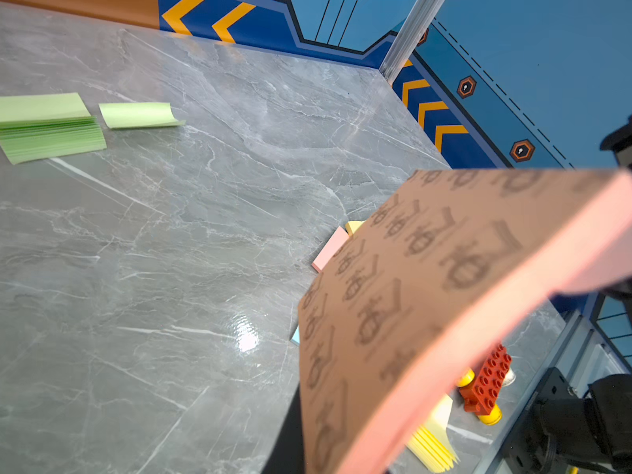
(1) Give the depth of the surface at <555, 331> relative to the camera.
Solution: ~481 mm
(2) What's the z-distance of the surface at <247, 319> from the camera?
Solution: ~278 mm
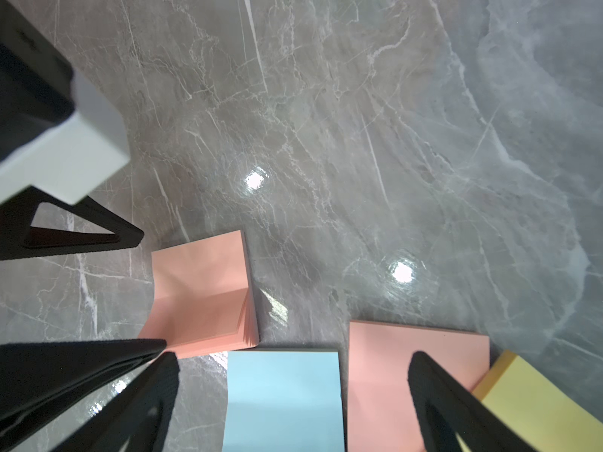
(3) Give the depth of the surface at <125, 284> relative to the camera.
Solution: ~207 mm
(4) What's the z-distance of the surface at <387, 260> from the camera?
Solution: ~172 mm
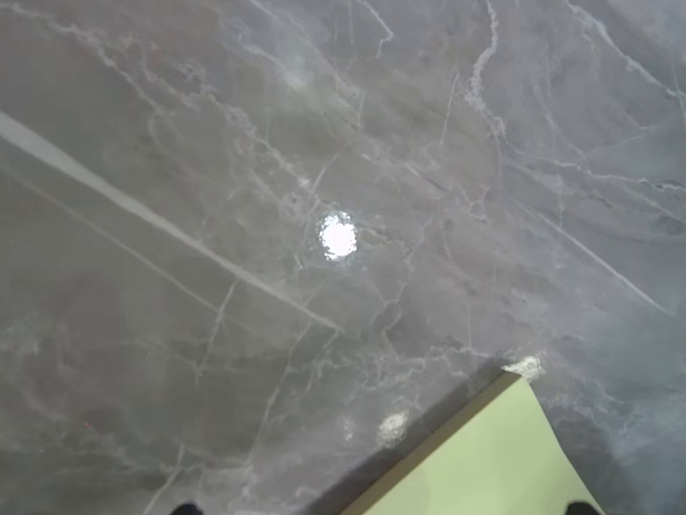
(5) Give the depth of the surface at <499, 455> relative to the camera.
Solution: ~143 mm
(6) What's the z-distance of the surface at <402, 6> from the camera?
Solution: ~151 mm
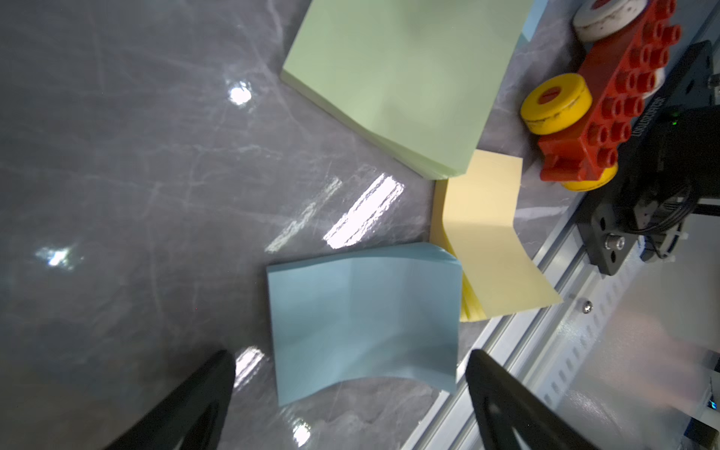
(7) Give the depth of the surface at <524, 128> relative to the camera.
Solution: ~147 mm
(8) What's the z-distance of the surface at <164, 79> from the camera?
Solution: ~78 mm
